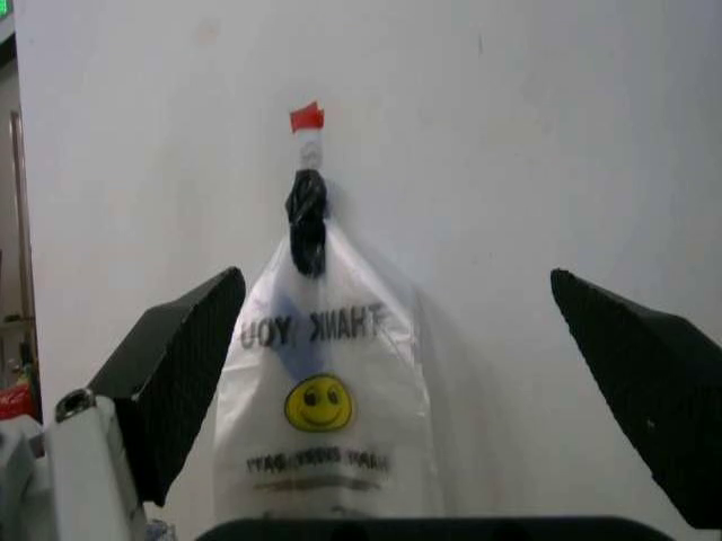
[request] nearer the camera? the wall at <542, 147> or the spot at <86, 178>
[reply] wall at <542, 147>
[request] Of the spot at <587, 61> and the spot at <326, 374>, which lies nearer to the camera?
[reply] spot at <587, 61>
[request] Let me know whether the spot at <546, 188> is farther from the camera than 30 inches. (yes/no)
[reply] no
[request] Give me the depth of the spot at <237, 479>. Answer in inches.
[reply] 20.2
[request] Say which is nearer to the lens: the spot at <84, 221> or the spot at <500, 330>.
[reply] spot at <500, 330>
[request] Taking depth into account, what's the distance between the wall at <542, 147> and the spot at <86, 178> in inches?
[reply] 34.7
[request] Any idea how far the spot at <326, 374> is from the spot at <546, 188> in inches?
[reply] 13.4
